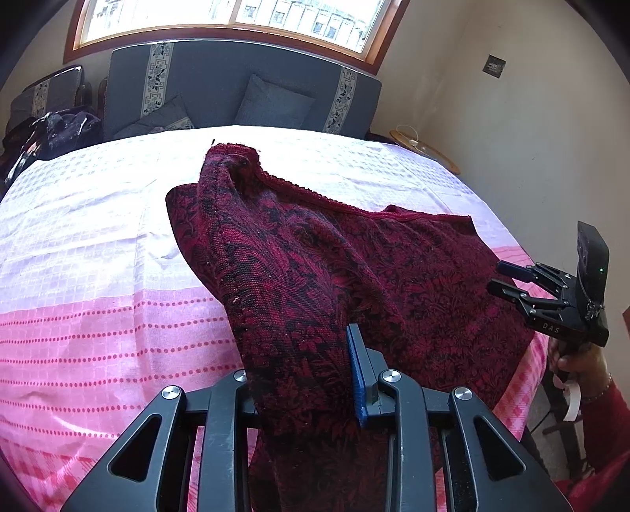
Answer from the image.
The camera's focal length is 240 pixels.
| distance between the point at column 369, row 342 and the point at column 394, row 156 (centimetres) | 61 |
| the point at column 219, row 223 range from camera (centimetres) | 9 |
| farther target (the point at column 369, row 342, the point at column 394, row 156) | point at column 394, row 156 |
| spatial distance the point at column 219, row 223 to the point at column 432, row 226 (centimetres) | 25 |
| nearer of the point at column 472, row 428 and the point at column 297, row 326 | point at column 472, row 428 |
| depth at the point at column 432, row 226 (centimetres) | 27 |
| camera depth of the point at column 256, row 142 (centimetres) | 41 |
